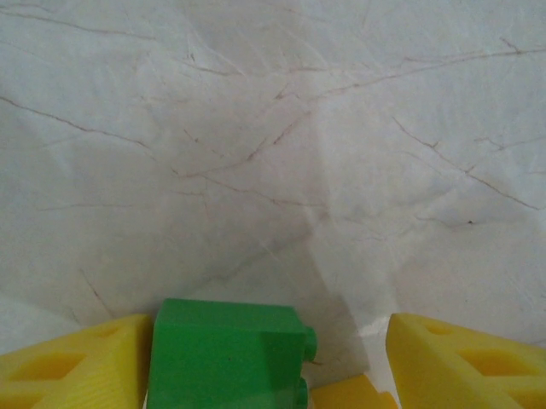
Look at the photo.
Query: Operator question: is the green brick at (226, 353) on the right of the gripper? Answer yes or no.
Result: no
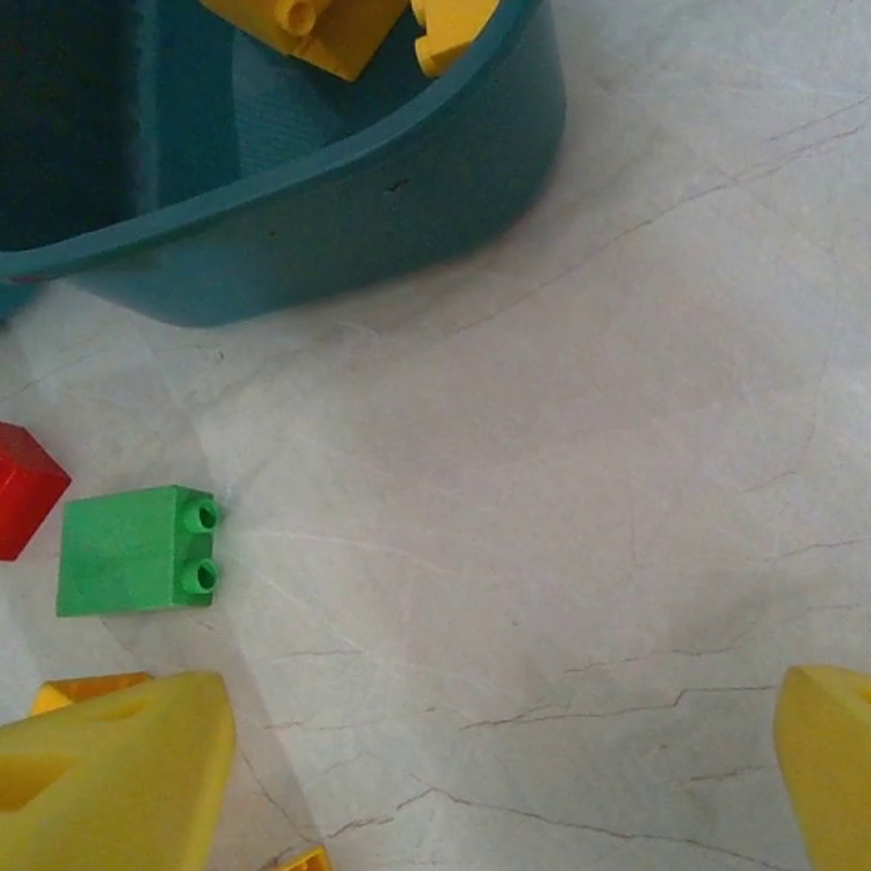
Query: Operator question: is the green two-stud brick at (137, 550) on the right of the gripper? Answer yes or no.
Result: no
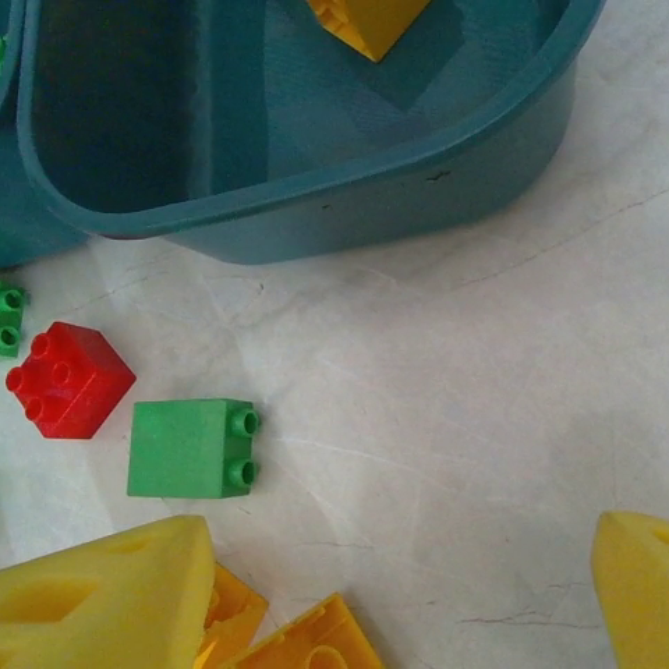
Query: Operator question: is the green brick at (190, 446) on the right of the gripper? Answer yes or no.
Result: no
